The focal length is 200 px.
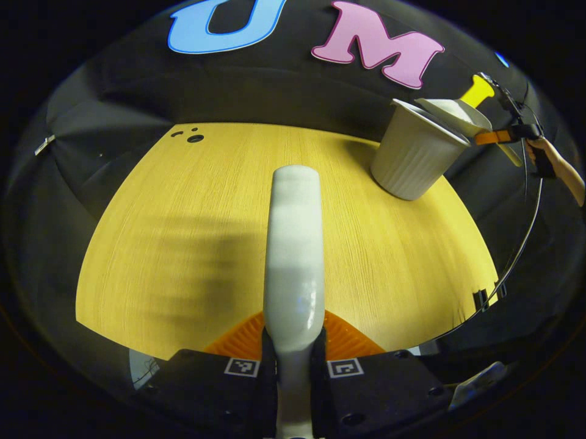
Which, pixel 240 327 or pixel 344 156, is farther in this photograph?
pixel 344 156

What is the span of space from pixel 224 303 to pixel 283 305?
0.636 feet

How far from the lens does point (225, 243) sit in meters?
0.32

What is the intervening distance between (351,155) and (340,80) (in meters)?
0.28

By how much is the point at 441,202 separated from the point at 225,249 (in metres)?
0.63

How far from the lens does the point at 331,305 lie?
27.3 centimetres

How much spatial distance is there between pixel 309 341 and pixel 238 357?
4.3 cm

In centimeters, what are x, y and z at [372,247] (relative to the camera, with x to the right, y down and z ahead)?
(15.3, 6.1, 35.3)

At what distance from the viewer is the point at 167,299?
0.23 metres

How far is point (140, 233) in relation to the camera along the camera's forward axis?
0.967ft

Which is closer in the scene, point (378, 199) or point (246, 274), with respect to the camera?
point (246, 274)

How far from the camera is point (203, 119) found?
559mm

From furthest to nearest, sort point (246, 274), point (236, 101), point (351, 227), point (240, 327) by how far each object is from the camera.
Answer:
1. point (236, 101)
2. point (351, 227)
3. point (246, 274)
4. point (240, 327)

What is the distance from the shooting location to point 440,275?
329mm

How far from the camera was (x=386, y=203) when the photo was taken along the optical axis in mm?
442

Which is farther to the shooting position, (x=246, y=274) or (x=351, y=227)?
(x=351, y=227)

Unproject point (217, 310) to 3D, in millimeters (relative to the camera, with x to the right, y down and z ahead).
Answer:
(-111, 151, 241)

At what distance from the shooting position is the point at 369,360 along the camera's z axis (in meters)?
0.06

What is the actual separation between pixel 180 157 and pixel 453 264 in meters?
0.79

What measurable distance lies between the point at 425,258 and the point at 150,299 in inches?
21.31

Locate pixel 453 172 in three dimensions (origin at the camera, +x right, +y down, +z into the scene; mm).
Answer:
(686, -234, 604)

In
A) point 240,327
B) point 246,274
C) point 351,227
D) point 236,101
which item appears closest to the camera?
point 240,327

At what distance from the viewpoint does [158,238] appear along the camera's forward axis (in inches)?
11.69
